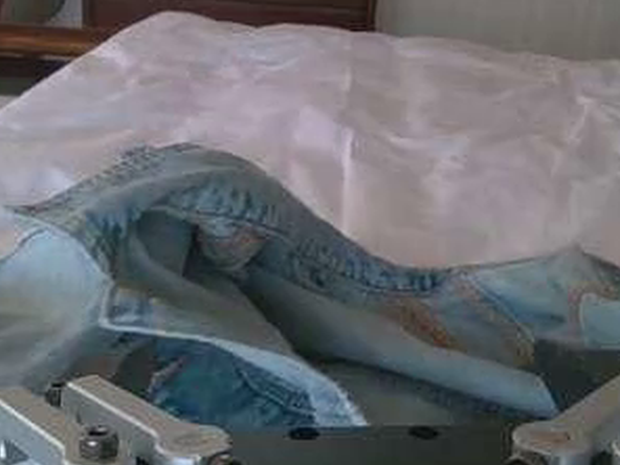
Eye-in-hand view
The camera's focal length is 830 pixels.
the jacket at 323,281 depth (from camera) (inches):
22.5
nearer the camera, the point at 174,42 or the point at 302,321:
point at 302,321
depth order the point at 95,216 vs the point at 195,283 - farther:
point at 195,283
